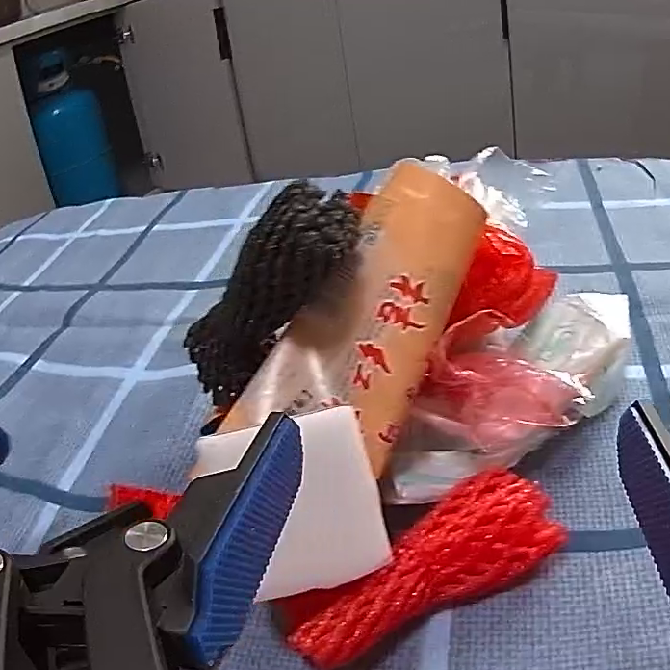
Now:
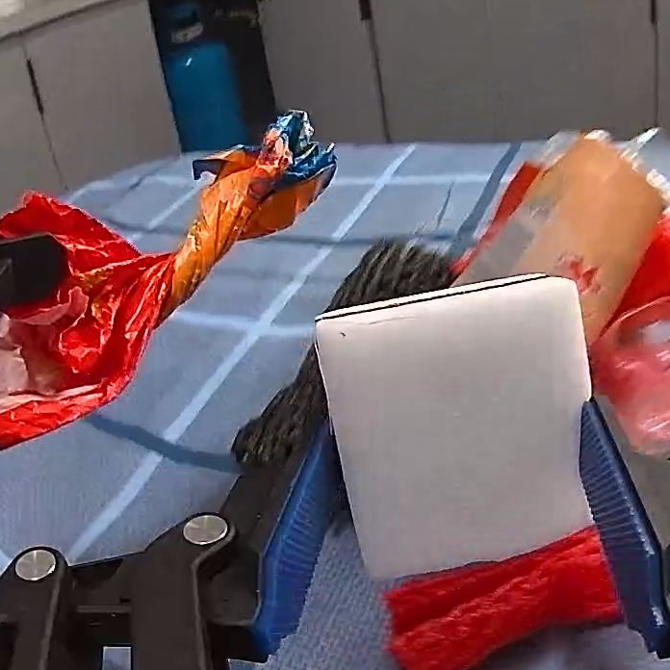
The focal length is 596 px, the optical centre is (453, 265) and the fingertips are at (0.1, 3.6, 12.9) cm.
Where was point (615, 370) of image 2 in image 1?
[453, 378]
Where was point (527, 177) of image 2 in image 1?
[360, 205]
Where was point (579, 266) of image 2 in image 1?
[407, 283]
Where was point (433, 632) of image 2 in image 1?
[325, 625]
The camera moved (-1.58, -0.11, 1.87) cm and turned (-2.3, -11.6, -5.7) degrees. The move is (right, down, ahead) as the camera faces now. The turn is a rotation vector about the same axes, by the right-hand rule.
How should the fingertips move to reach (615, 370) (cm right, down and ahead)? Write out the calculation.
Match in image 1: (453, 378)
Lens distortion: too large to triangulate
Depth: about 20.6 cm
Right of the camera: about 5.8 cm
Down from the camera: about 3.7 cm
Offset = (right, down, depth) - fingertips = (5.8, 3.7, 20.6) - (0.1, 3.6, 12.9) = (5.7, 0.1, 7.7) cm
Between the fingers? no
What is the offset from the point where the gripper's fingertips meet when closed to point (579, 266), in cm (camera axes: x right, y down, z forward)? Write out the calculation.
Match in image 1: (407, 283)
Lens distortion: small
Without the rotation = (407, 283) rotated by (2.3, 11.6, 5.7) degrees = (528, 260)
Shift in x = 528 - 579 = -51 px
Pixels from centre = 528 - 453 = 75 px
Depth = (focal length * move right - pixels from centre * move ahead) / shift = (596 * (-1.58) - 75 * 1.87) / (-51) = (-941.68 - 140.25) / (-51) = -1081.93 / (-51) = 21.2 cm
Right of the camera = (x - centre x) * depth / focal length = (579 - 453) * 21.2 / 596 = 4.5 cm
Down from the camera = (y - centre y) * depth / focal length = (266 - 265) * 21.2 / 596 = 0.0 cm
Offset = (right, down, depth) - fingertips = (4.5, 0.0, 21.2) - (0.1, 3.6, 12.9) = (4.4, -3.6, 8.3) cm
Between the fingers? no
